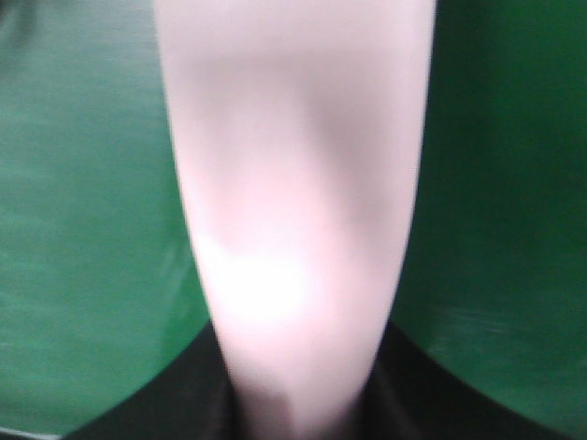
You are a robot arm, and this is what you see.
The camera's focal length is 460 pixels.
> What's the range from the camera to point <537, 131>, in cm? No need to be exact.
Approximately 15 centimeters
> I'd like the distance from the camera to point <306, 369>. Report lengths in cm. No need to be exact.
Approximately 8 centimeters
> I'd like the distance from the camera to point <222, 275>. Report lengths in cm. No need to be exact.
Approximately 8 centimeters
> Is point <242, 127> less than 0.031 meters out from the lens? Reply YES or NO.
NO
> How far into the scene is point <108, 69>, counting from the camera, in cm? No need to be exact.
Approximately 15 centimeters
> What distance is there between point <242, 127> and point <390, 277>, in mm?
Approximately 38 millimeters
